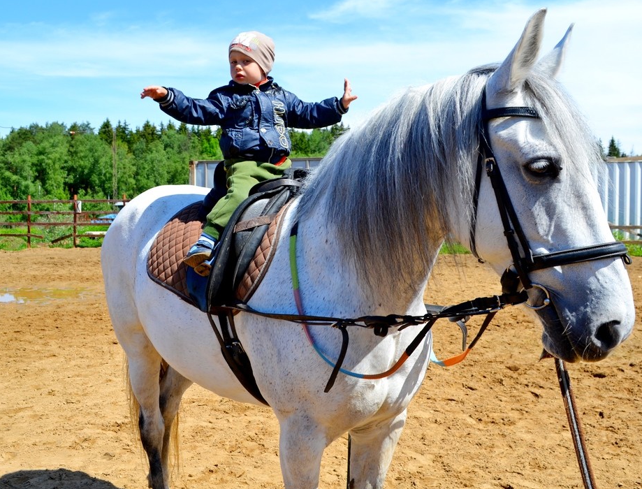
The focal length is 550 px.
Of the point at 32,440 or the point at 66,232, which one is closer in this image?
the point at 32,440

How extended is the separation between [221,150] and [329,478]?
227cm

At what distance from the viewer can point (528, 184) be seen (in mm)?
1585

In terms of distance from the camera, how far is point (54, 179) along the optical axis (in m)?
47.6

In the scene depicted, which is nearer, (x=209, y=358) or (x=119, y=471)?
(x=209, y=358)

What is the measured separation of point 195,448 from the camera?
13.7ft

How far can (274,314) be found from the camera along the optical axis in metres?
2.04

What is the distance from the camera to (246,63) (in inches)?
108

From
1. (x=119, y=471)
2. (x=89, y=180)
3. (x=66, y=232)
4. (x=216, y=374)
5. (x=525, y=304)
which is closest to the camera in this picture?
(x=525, y=304)

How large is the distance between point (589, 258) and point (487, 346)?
5248mm

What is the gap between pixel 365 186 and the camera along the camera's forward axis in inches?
74.3

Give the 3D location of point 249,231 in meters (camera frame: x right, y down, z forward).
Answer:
(-0.30, -0.05, 2.27)

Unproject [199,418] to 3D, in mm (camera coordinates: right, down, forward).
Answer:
(-1044, 1492, 4725)

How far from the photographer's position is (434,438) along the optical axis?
13.8ft

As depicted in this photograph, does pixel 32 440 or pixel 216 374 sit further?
pixel 32 440

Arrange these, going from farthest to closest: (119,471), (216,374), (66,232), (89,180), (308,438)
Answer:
(89,180), (66,232), (119,471), (216,374), (308,438)

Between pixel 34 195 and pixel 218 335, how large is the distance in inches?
1945

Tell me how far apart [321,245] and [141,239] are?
60.3 inches

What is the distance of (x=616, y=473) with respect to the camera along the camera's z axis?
3583 mm

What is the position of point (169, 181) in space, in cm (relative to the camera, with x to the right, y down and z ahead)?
(-1492, -616, 5412)

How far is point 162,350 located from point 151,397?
2.33 ft

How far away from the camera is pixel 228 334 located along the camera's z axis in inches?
90.4

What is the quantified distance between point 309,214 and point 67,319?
6900 millimetres
